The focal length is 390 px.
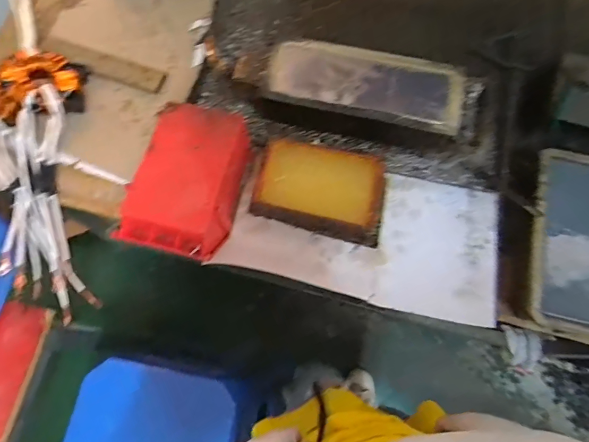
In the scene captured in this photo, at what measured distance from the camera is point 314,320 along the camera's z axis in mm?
1377

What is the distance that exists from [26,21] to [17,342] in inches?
25.30

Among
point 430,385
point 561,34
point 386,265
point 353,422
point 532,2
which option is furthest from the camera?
point 430,385

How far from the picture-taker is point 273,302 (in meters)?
1.360

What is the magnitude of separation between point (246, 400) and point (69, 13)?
1.104 metres

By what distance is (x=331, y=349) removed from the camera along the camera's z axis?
1.371 m

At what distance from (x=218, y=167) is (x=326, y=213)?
189mm

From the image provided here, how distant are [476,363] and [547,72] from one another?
1.050m

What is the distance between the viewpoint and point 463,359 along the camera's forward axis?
1.416m

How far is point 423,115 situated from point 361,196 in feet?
0.654

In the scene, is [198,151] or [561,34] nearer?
[198,151]

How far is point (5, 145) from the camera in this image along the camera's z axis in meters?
0.742

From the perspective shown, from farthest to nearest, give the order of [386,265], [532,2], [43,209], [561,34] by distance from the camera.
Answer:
[532,2] → [561,34] → [43,209] → [386,265]

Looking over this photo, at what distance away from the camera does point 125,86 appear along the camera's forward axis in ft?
2.702

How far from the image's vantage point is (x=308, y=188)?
0.663 m

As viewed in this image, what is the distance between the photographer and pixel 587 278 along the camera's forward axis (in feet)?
5.243

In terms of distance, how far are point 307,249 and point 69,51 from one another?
67.4 cm

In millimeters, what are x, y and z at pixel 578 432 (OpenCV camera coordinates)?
(991, 736, 1399)

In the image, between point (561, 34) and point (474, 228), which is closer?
point (474, 228)

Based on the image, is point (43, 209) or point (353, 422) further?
point (43, 209)

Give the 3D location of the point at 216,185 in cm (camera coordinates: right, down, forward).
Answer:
(-11.6, -5.3, 58.3)

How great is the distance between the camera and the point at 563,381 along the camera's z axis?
1.447 metres

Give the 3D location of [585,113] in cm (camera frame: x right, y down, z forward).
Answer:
(57.9, -21.5, 78.3)
